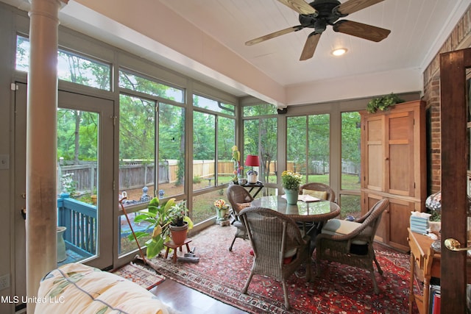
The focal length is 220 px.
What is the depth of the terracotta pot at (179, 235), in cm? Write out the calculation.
Edges: (178, 226), (178, 245)
True size ≈ 25.2 cm
Size in pixels = 245 − 226 = 19 px
Distance = focal length × true size ÷ size in pixels = 220 × 25.2 ÷ 19 = 291.8 cm
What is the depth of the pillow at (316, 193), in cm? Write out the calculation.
Edges: (302, 193), (327, 195)
True size ≈ 41.1 cm
Size in pixels = √((327 − 302)² + (195 − 193)²) = 25 px
Distance = focal length × true size ÷ size in pixels = 220 × 41.1 ÷ 25 = 361.7 cm
